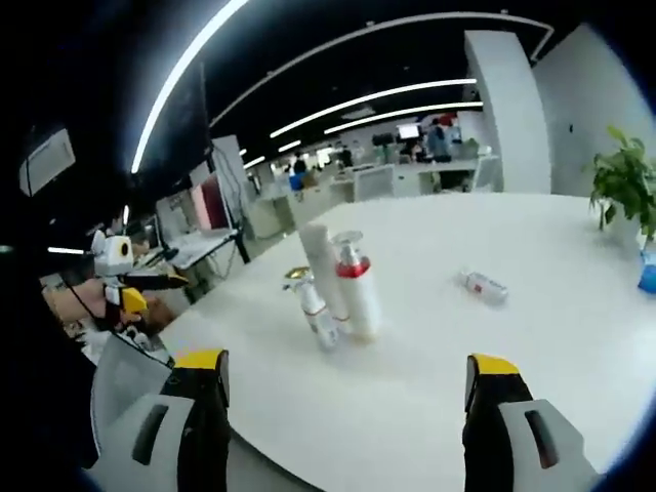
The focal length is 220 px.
Straight-line distance, the small bottle at (482, 287) to the tube at (320, 269): 0.27 m.
The actual distance between the surface at (311, 209) and the surface at (191, 294) is close to 2.00 m.
Of the tube at (320, 269) and the surface at (398, 306), the one nearer the lens is the tube at (320, 269).
Compared with the surface at (311, 209), the surface at (265, 186) is farther from the lens by 0.64 m.
Out of the surface at (366, 172) and the small bottle at (482, 287), closest to the camera is the small bottle at (482, 287).
Of the surface at (505, 156) and the surface at (191, 294), the more remote from the camera is the surface at (505, 156).
